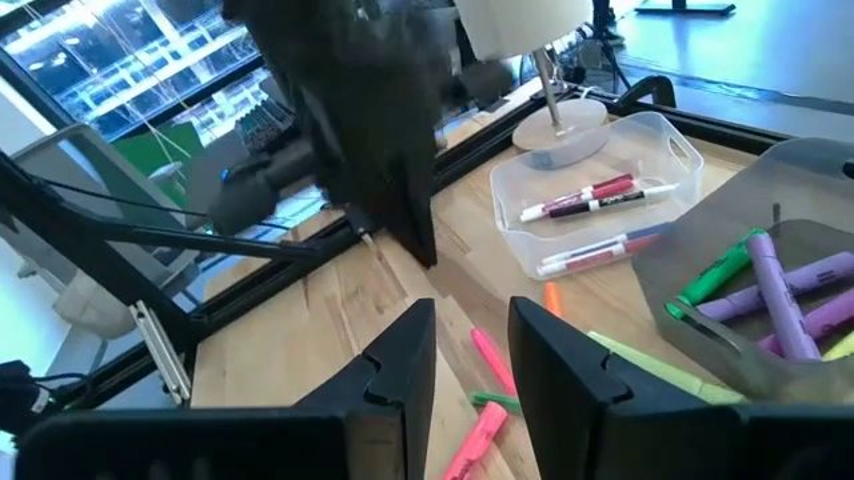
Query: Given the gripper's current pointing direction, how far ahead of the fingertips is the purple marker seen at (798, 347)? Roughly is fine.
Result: 0.14 meters
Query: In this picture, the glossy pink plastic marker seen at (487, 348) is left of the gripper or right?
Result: right
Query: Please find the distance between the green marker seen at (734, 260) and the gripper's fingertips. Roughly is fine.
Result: 0.36 meters
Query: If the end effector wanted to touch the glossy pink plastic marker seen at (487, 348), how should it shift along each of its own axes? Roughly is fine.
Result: 0.04 meters right, 0.19 meters down, 0.26 meters forward
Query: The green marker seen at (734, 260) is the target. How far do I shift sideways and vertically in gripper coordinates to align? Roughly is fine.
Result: 0.24 meters right, 0.09 meters down
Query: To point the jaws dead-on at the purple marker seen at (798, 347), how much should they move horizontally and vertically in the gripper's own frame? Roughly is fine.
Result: 0.23 meters right, 0.11 meters down
